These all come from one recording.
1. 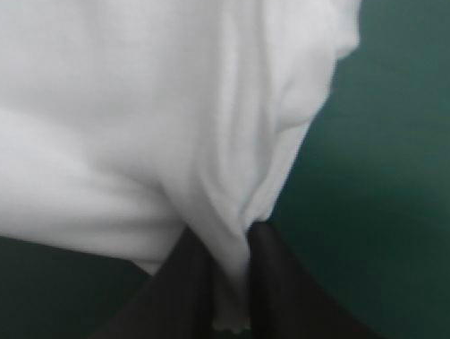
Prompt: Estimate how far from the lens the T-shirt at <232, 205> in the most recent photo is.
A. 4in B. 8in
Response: A

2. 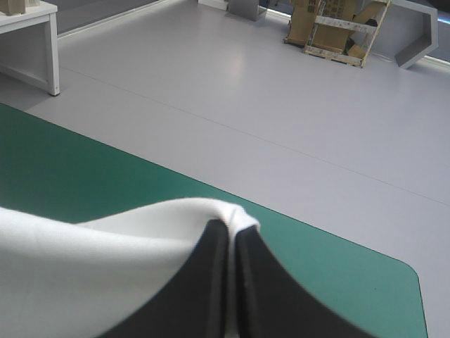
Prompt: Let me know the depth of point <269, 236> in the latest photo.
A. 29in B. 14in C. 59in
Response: A

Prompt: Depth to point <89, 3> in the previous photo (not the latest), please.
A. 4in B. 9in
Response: A

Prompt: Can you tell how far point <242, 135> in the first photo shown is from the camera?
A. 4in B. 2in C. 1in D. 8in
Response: A

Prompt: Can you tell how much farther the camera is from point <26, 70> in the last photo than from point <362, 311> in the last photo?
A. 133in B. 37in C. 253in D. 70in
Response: D

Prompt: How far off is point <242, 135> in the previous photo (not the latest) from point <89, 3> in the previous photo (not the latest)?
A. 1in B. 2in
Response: B

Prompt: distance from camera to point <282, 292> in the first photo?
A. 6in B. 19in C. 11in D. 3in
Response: D

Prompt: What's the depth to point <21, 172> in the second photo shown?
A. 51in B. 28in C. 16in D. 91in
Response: B

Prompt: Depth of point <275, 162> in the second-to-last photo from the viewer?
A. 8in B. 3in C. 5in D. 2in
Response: C

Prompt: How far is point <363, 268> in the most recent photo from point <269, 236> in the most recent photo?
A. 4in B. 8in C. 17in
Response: B

